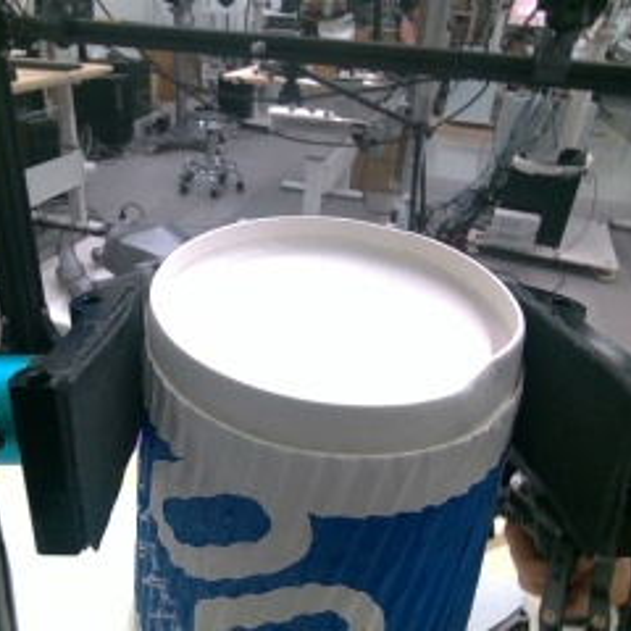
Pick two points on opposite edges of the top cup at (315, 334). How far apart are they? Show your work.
Actual span ≈ 5.6 cm
Opposite edges: (147, 320), (519, 351)
Apparent span = sqrt((519 - 147)^2 + (351 - 320)^2) = 373 px
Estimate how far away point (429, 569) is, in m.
0.082
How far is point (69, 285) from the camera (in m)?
2.111
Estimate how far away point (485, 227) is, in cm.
272.0
